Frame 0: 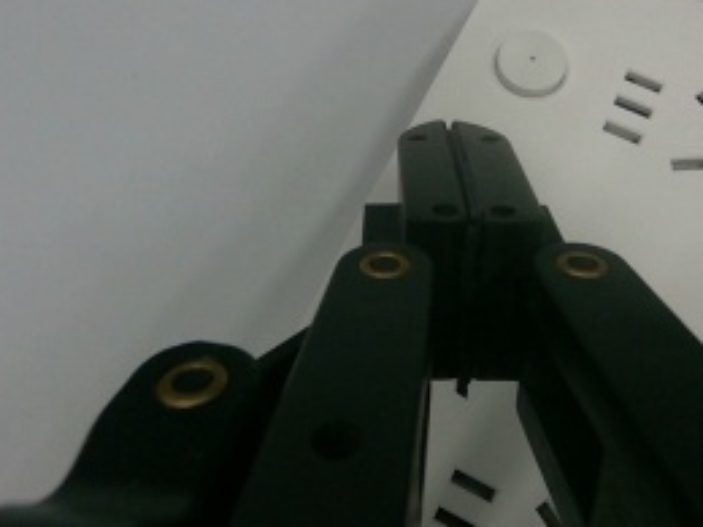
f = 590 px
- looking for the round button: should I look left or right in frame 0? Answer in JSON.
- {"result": "right"}
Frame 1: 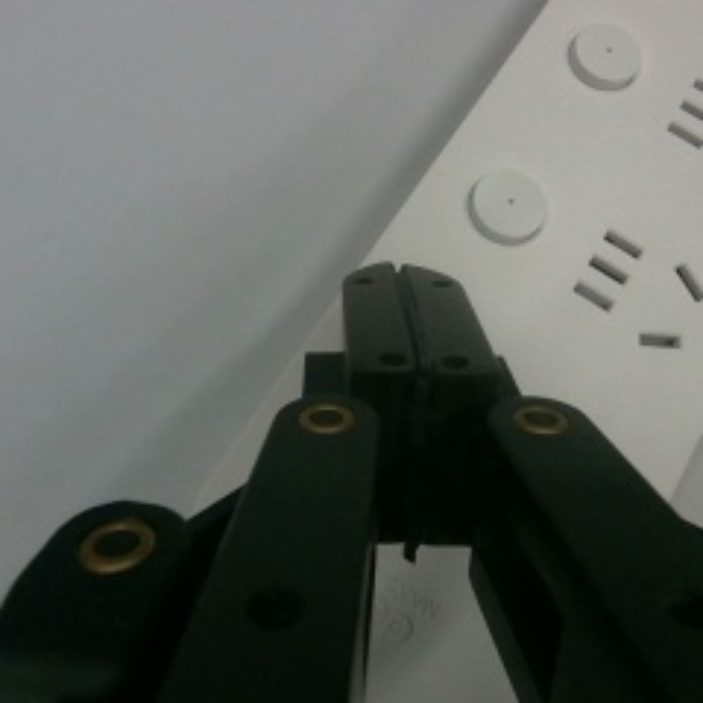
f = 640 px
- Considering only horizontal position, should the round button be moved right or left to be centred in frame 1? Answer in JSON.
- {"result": "left"}
